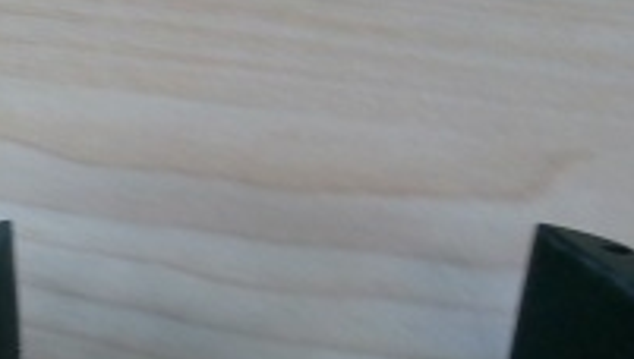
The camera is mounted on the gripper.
**How far off is the spot at pixel 48,83 from the spot at pixel 424,206? (Unit: meters)**
0.083 m.

**By what amount is the spot at pixel 424,206 deeper than the spot at pixel 550,344? (Unit: meters)**
0.044 m.

**Measure how far the spot at pixel 600,99 and the spot at pixel 550,344 are from each other. (Unit: meters)**
0.077 m.

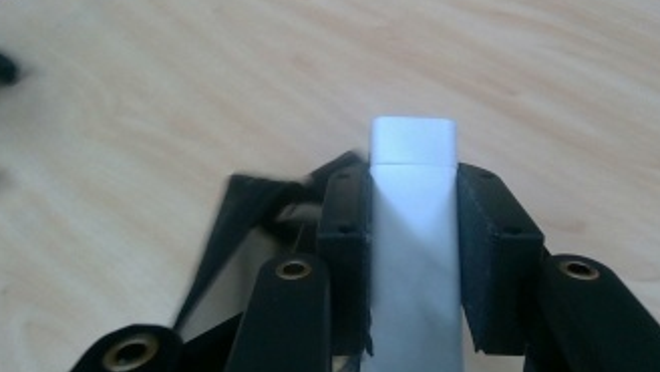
**How far off is the spot at pixel 449,153 from the spot at pixel 435,194? (Unit: meters)**
0.013 m.

**By what amount is the spot at pixel 550,3 deeper than the spot at pixel 435,194? (Unit: meters)**
0.200 m.

**Measure how far the spot at pixel 648,161 and the spot at pixel 550,3 are from each other. (Unit: meters)**
0.139 m.

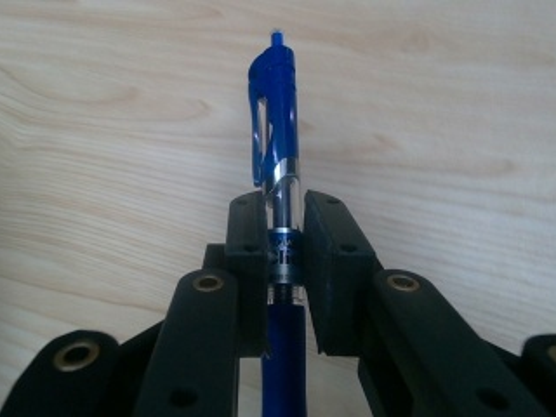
**How far off is the spot at pixel 311,80 from the spot at pixel 80,223? (Unit: meters)**
0.127 m.

**Measure how far the spot at pixel 360,327 and the spot at pixel 77,191 are from each other. (Unit: meters)**
0.145 m.

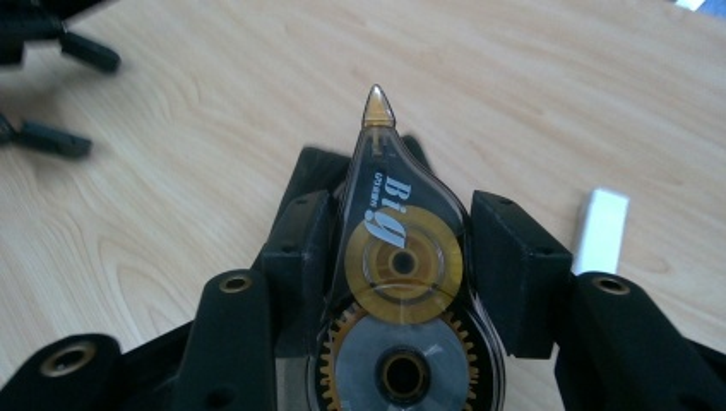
**How far off is the spot at pixel 406,173 from the spot at pixel 663,125? (Unit: meters)**
0.270 m.

**Measure how far the spot at pixel 464,149 and the spot at pixel 353,391 are from each other. (Unit: meters)**
0.212 m.

